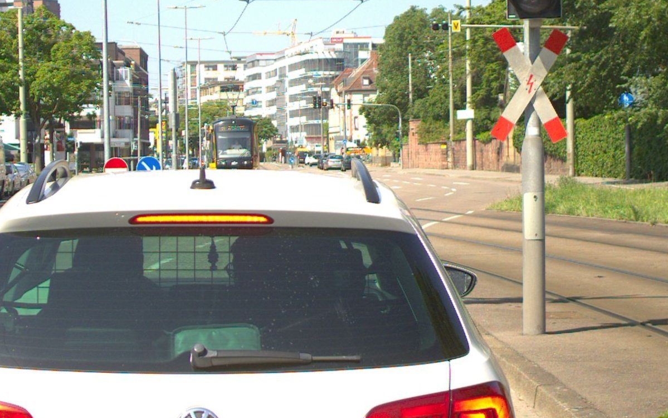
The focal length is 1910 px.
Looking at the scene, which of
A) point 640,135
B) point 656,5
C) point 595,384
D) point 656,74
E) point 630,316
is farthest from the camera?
point 640,135

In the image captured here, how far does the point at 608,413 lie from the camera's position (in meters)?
9.95

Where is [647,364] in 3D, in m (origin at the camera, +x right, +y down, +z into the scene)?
(1.96, 0.96, 12.06)

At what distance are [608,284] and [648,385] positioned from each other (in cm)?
811

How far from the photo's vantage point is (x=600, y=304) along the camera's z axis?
17.0 m

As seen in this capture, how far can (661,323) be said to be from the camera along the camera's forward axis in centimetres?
1503

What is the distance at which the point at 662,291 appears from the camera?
59.3 feet

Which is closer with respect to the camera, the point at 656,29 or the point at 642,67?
the point at 656,29

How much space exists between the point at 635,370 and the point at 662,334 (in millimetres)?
2427

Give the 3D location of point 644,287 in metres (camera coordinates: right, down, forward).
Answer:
(3.03, 0.75, 18.80)

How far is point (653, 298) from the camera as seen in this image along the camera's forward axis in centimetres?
1727

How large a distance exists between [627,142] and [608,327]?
5924 cm

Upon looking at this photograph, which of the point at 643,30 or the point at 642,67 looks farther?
the point at 642,67

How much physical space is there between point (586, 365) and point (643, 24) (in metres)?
44.8

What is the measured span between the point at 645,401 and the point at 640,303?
257 inches

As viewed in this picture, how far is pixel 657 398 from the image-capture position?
34.3 feet

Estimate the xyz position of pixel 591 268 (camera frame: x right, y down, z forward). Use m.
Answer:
(2.91, 0.67, 21.74)

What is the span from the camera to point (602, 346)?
13.3 metres

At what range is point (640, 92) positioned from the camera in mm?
68979

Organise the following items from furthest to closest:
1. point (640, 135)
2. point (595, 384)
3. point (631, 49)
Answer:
point (640, 135) > point (631, 49) > point (595, 384)

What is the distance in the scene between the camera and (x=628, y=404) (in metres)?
10.1

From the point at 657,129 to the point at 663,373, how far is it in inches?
2221
